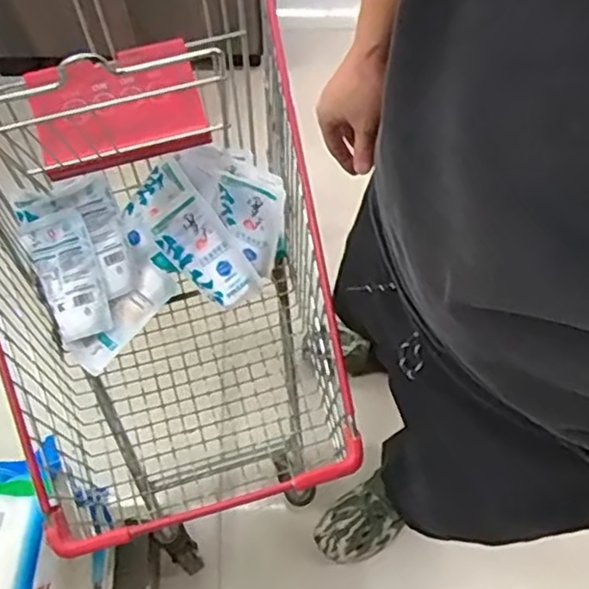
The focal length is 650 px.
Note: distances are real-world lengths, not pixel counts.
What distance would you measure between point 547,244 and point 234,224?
75.6 centimetres

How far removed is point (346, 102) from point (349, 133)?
0.067m

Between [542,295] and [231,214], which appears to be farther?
[231,214]

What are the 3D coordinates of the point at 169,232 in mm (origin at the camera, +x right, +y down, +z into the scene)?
(-201, -99, 1047)

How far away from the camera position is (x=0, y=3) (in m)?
0.845

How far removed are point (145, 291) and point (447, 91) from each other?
32.44 inches

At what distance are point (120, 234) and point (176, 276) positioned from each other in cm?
11.5

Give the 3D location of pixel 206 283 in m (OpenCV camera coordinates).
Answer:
(-0.143, -0.017, 1.053)

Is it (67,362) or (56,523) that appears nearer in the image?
(56,523)

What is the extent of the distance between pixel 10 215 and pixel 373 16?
0.684 metres

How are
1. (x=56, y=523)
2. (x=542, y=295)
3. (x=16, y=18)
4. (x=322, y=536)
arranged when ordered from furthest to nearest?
(x=322, y=536) → (x=16, y=18) → (x=56, y=523) → (x=542, y=295)

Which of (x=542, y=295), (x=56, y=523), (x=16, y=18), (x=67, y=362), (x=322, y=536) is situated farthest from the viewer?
(x=322, y=536)

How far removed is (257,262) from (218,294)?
0.268ft

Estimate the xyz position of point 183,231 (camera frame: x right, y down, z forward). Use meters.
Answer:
(-0.177, -0.101, 1.044)

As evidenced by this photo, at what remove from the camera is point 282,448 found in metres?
0.986

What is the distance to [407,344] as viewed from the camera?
50.3cm

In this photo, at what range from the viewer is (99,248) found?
1027 mm

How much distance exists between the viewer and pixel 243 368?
1.031 meters

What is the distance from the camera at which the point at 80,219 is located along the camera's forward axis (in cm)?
101.4

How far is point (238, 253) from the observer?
1.026 metres

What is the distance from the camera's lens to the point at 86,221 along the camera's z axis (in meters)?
1.018

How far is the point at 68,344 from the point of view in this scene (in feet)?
3.332

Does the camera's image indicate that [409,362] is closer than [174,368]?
Yes
